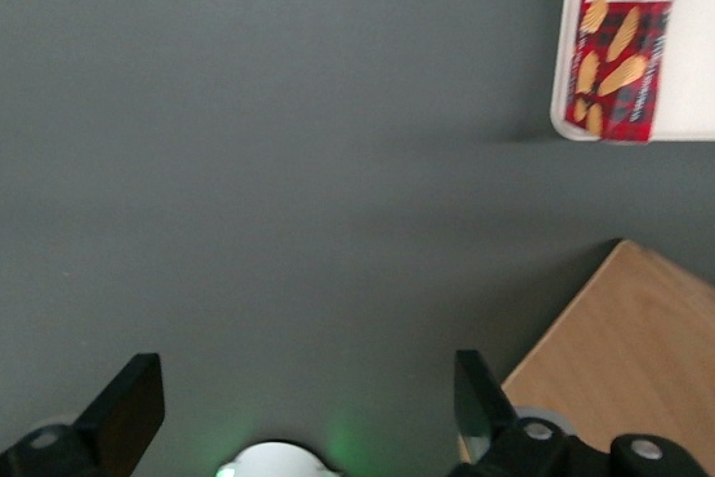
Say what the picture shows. A plain grey surface holds a white tray with a red patterned packet in it and a brown wood-grained object, with black gripper fingers and a white rounded part at the bottom edge.
Compute the distance along the gripper's forward axis from the finger tips to the box at [631, 16]. about 0.290 m
How much lateral travel brings the tool tip in line with the box at [631, 16]? 0.263 m right
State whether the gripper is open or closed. The gripper is open.
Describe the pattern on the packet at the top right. Red and dark plaid with golden-tan ridged shapes
